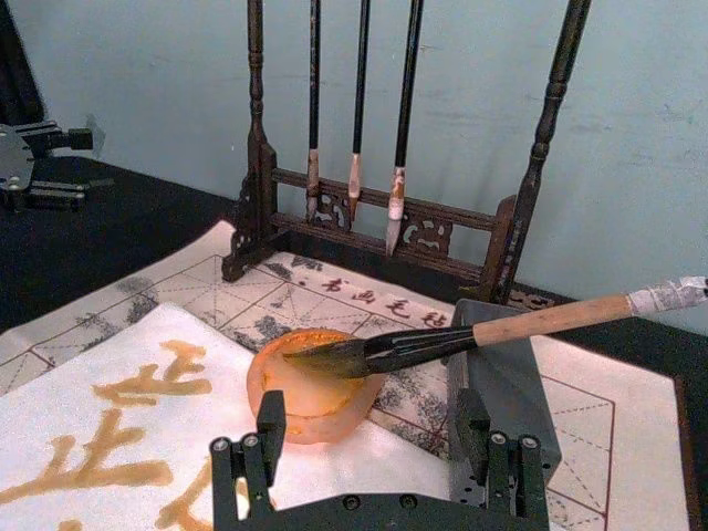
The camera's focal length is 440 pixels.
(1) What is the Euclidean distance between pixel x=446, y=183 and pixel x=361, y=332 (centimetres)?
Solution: Roughly 20.1 centimetres.
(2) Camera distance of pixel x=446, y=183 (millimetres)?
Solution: 477 millimetres, roughly.
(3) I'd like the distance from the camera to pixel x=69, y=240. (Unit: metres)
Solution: 0.515 metres.
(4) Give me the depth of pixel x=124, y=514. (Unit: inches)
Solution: It's roughly 9.2 inches from the lens.
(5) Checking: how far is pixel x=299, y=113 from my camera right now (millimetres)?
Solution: I'd estimate 535 millimetres.
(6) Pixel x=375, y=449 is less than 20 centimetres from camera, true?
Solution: No
